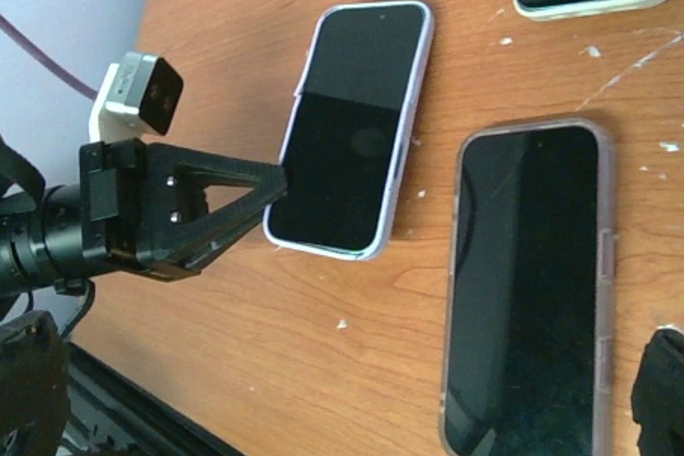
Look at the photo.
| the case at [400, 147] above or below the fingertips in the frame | Above |
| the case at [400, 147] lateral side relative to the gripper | Right |
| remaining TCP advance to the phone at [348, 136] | 23 cm |
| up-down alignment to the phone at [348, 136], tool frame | Down by 8 cm |
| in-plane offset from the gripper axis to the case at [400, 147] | Right by 3 cm, then down by 7 cm |
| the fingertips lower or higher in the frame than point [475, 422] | Higher |
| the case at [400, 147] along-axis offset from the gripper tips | 21 cm |
